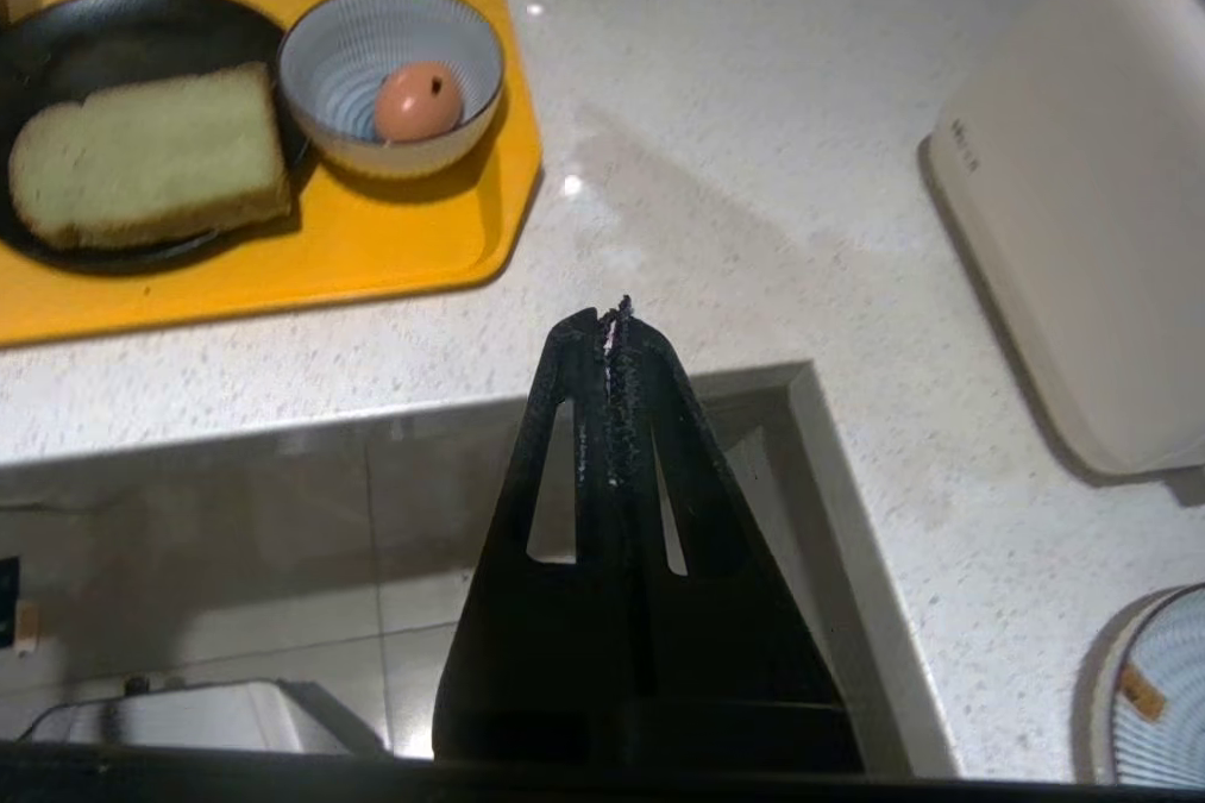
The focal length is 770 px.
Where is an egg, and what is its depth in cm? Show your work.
Location: (416, 100)
Edges: (376, 102), (463, 102)
Apparent size = 463 - 376 = 87 px
Physical size ≈ 4.6 cm
Depth = focal length * physical size / apparent size = 770 * 4.6 / 87 = 40.7 cm
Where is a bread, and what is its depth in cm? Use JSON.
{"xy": [150, 156], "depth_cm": 39.8}
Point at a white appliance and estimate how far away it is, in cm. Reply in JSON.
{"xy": [1123, 208], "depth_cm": 33.4}
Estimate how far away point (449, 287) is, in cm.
41.6
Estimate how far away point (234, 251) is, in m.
0.414
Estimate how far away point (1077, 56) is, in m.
0.348
